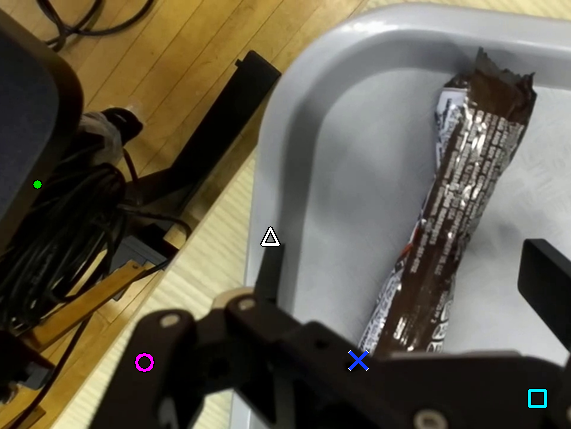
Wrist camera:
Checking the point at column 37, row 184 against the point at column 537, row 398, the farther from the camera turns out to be the point at column 37, row 184.
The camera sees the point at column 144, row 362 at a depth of 9.4 centimeters.
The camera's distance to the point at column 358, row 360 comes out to 8.4 centimeters.
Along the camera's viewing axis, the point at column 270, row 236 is 17.6 centimeters out.
